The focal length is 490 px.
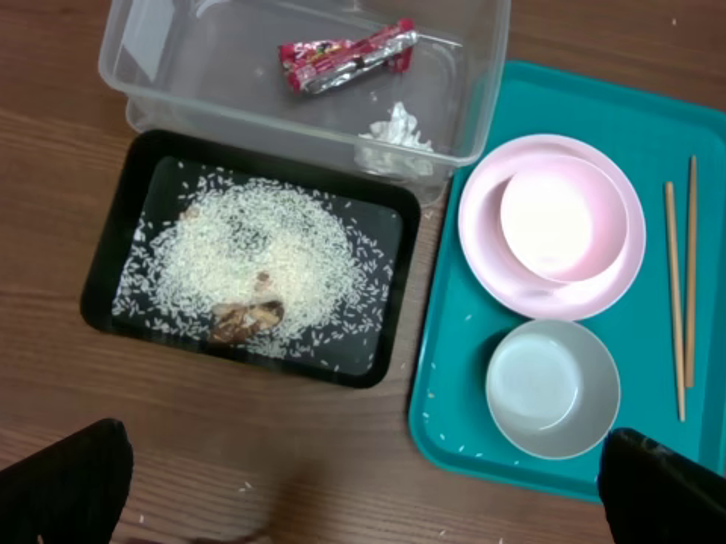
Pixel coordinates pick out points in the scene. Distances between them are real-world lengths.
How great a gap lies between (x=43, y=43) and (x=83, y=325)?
288 mm

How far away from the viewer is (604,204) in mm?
460

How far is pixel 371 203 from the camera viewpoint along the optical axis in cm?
48.3

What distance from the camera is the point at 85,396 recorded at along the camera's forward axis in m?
0.44

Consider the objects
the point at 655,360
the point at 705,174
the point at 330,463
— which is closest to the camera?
the point at 330,463

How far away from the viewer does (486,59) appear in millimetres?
418

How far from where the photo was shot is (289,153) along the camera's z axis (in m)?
0.44

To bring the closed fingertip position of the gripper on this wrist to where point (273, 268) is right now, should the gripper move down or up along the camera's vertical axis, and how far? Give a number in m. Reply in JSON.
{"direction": "up", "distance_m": 0.037}

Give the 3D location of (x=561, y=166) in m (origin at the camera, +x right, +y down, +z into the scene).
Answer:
(0.187, -0.099, 0.459)

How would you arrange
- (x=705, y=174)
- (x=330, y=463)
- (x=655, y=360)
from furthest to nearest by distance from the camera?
1. (x=705, y=174)
2. (x=655, y=360)
3. (x=330, y=463)

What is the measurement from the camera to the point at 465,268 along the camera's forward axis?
0.48 meters

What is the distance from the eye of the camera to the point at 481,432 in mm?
457

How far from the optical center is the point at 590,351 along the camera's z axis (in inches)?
17.49

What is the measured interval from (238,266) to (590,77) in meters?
0.42

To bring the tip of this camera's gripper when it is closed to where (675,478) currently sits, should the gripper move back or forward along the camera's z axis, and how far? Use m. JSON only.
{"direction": "back", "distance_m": 0.022}

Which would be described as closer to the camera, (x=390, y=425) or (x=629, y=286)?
(x=390, y=425)

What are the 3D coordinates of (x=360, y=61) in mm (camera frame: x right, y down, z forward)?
(-2, -198, 460)

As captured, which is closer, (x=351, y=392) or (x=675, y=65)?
(x=351, y=392)

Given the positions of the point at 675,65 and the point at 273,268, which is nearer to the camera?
the point at 273,268

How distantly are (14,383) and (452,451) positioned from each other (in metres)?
0.40

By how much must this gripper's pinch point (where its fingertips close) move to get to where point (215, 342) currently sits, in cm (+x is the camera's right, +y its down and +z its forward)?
(-12.9, 2.8, 33.5)

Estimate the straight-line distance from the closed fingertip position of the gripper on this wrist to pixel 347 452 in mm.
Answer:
378

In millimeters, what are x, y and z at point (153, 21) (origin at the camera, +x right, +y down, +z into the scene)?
(-190, -226, 444)

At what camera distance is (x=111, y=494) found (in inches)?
3.49

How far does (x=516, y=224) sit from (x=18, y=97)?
502 mm

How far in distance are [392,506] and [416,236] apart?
24.7cm

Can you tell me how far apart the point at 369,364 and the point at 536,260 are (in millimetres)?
189
